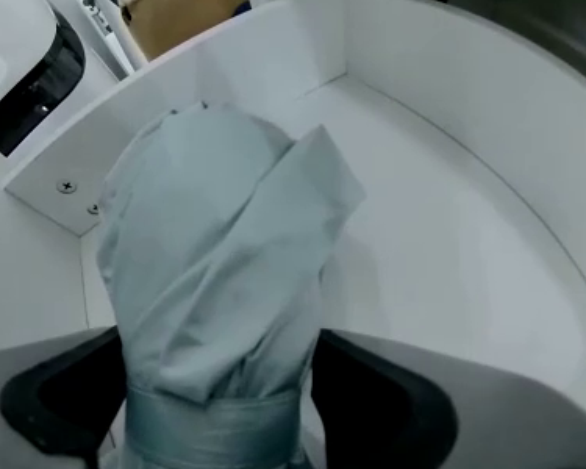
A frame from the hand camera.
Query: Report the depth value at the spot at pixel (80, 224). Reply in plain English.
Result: The camera is 0.147 metres from the spot at pixel (80, 224).
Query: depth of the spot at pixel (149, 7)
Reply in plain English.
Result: That's 0.131 metres.
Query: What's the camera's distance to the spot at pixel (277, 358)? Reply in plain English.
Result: It's about 0.080 metres away.
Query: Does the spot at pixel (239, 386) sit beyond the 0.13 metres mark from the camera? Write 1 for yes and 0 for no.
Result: 0
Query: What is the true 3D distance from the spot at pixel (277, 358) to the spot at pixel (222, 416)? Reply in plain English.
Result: Best guess: 0.029 metres.
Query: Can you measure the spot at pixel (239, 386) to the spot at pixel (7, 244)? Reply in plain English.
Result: I'd say 0.166 metres.
